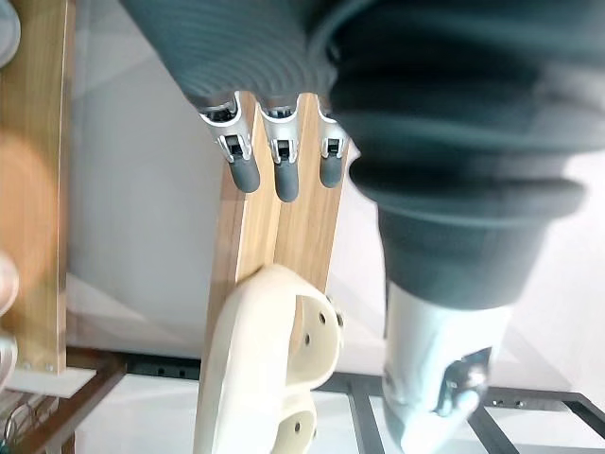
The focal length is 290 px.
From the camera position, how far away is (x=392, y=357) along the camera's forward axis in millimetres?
83

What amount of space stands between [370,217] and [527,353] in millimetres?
351

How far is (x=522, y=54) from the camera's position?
44 mm

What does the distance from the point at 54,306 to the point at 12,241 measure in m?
0.094

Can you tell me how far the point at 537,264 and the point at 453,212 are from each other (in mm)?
487

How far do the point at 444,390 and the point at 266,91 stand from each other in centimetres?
8.7

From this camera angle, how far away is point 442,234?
63 mm

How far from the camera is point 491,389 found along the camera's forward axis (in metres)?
0.479

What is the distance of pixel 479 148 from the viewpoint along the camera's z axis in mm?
54

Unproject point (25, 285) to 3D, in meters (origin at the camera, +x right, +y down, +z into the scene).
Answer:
(-0.361, 0.063, 0.359)

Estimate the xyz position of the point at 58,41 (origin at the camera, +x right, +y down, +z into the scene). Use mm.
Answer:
(-282, -215, 313)

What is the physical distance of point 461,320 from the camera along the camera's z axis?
69 millimetres

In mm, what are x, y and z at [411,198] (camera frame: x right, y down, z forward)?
(21, -8, 61)

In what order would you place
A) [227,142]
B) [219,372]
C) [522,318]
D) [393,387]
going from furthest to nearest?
1. [522,318]
2. [219,372]
3. [227,142]
4. [393,387]

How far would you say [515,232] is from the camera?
2.33 inches

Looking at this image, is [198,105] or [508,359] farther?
[508,359]

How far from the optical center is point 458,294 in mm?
67

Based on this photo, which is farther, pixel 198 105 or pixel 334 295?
pixel 334 295

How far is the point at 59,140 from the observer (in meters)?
0.333

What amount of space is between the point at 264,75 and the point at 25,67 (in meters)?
0.430

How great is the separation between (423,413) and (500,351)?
50.2cm

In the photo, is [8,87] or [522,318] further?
[522,318]

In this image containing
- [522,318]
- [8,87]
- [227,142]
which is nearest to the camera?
[227,142]
